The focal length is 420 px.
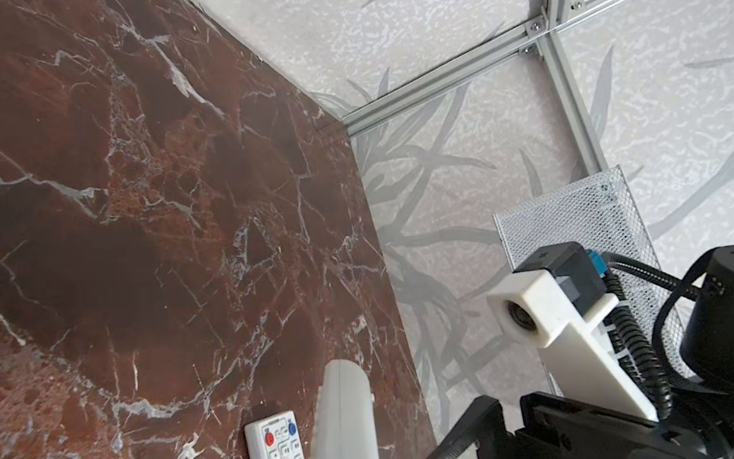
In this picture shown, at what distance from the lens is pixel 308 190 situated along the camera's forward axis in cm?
54.9

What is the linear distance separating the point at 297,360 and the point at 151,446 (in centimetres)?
17.3

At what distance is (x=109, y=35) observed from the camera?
1.022 ft

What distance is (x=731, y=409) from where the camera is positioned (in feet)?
0.723

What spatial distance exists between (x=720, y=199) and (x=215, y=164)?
2.357 ft

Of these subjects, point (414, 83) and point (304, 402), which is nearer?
point (304, 402)

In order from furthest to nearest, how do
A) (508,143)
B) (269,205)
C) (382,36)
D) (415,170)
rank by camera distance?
(415,170) > (508,143) > (382,36) > (269,205)

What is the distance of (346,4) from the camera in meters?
0.579

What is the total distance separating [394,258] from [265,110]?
0.402m

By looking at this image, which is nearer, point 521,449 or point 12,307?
point 12,307

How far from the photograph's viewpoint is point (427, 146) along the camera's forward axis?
2.685ft

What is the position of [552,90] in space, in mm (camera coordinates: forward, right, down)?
(752, 313, -218)

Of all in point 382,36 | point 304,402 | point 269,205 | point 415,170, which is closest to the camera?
point 304,402

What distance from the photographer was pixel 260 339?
0.352 meters

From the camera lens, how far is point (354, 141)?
2.843ft

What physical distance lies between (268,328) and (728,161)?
0.711 metres

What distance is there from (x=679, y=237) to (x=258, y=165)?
638 mm

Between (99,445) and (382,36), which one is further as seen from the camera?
(382,36)

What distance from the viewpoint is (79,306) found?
8.64 inches

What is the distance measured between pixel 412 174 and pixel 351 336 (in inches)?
15.28

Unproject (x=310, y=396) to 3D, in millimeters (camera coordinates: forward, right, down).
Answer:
(395, -54, 150)

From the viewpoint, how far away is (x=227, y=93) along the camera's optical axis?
0.439 meters

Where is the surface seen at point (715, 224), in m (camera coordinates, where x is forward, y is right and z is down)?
(0.659, 0.520, -0.004)
